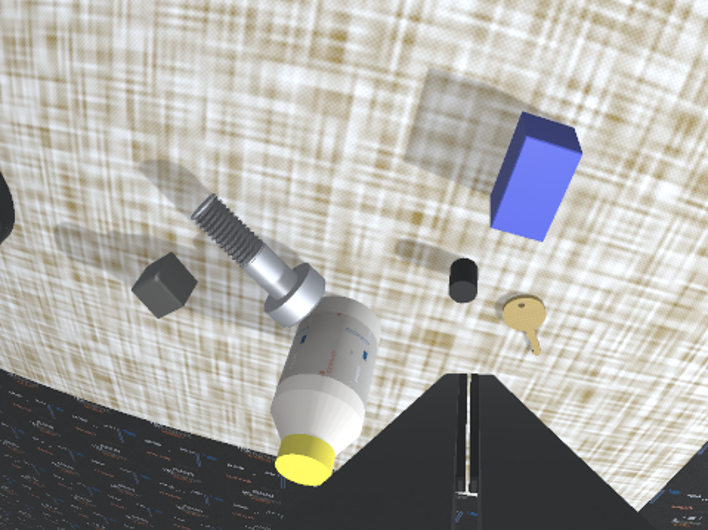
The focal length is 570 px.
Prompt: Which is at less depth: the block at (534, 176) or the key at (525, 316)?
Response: the block

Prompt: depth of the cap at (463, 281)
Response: 29.9 centimetres

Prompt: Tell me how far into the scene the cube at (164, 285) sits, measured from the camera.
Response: 33.7 centimetres

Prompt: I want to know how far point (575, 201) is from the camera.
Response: 27.9 centimetres

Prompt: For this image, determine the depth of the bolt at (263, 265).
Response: 31.1 centimetres

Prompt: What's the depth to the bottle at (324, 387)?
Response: 29.3 centimetres

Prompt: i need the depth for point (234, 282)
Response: 36.0 centimetres

